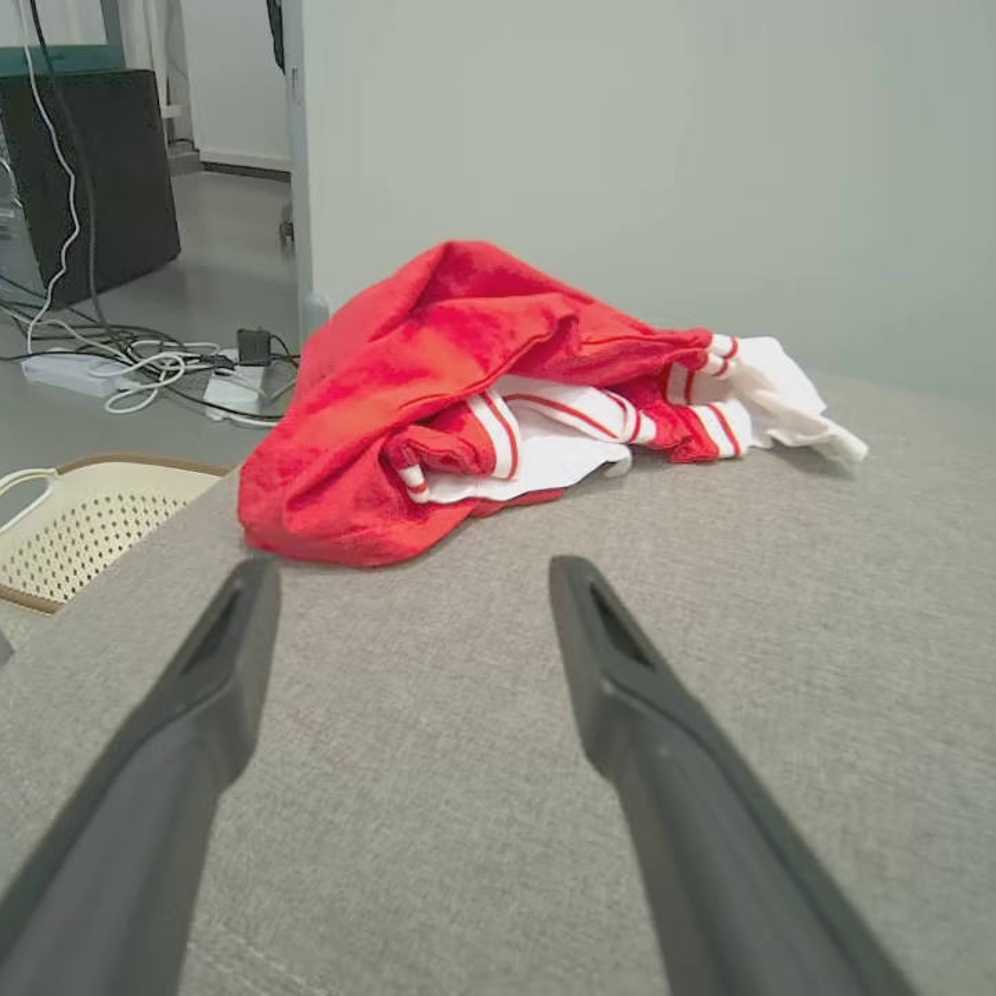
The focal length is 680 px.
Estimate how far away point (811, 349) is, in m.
0.705
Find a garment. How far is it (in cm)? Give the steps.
Position in the image: (489, 389)
Edge pixels: (501, 250), (556, 497)
Span in pixels = √((556 - 501)² + (497 - 250)²) = 253 px
Actual span ≈ 11.8 cm
Distance from the camera = focal length · actual span / span in pixels = 680 · 11.8 / 253 = 31.7 cm
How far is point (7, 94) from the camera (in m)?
1.098
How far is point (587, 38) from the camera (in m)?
0.640
